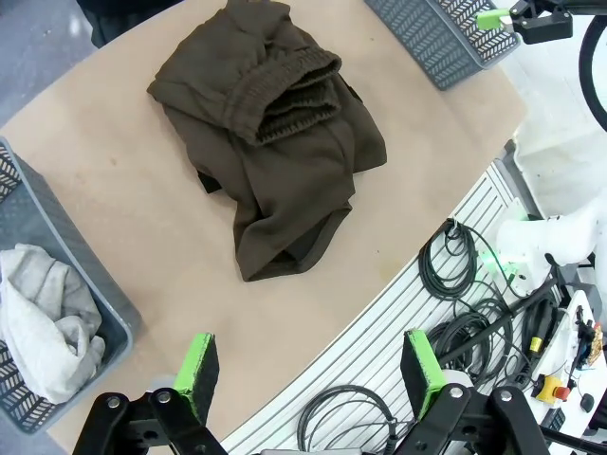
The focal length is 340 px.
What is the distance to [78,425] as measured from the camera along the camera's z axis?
370 mm

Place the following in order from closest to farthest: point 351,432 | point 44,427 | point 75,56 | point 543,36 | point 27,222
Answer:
point 543,36 < point 44,427 < point 27,222 < point 351,432 < point 75,56

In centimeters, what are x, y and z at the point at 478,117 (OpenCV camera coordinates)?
(37.4, -23.5, 63.3)

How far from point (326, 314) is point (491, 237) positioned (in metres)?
0.540

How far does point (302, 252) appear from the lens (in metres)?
0.463

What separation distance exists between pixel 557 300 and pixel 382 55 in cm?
89.7

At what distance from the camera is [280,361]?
0.469m

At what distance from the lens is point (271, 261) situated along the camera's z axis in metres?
0.470

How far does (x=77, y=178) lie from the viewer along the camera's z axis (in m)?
0.412

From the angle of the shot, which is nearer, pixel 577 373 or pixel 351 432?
pixel 351 432

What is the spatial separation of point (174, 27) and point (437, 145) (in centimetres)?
50.9

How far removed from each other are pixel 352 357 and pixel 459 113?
54.1 centimetres

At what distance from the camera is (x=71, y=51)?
3.895ft

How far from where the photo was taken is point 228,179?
39.3 centimetres

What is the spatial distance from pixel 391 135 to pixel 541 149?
63.04 inches

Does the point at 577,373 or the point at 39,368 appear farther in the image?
the point at 577,373

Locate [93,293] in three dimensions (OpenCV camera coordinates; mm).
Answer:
(-283, 89, 399)

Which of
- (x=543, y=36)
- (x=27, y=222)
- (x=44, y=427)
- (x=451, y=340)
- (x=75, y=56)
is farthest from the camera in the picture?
(x=75, y=56)

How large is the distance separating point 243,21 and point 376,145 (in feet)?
0.806

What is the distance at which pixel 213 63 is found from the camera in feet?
1.173

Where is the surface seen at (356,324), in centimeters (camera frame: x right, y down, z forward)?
(10.8, 19.3, 66.0)

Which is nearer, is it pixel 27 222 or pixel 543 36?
pixel 543 36

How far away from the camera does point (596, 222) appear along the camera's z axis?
0.540 m
